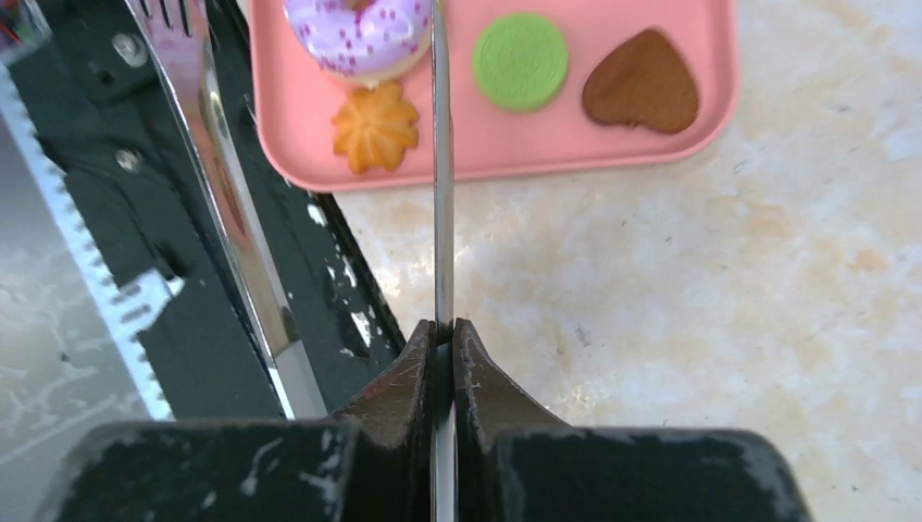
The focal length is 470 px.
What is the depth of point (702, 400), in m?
0.22
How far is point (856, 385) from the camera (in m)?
0.21
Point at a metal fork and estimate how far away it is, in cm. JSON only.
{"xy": [216, 185], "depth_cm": 12.0}
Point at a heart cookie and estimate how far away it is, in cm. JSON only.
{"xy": [642, 82], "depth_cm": 20.9}
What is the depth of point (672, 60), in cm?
20.8
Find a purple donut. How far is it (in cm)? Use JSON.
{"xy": [359, 33], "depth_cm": 19.7}
